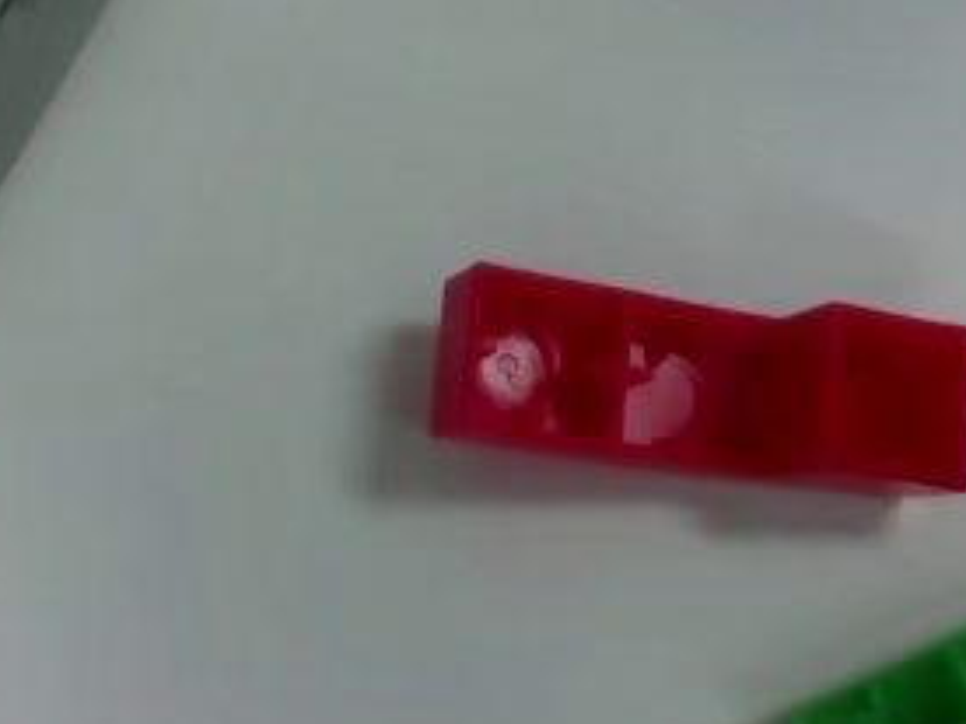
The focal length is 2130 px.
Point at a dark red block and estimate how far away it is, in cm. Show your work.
Location: (838, 396)
Endpoints: (696, 474), (715, 310)
Size in pixels = √((715 − 696)² + (474 − 310)²) = 165 px
True size ≈ 1.6 cm
Distance from the camera = focal length × true size ÷ size in pixels = 2130 × 1.6 ÷ 165 = 20.7 cm
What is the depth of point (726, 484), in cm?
20.3
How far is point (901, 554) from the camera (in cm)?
20.2
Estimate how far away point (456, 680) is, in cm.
20.1
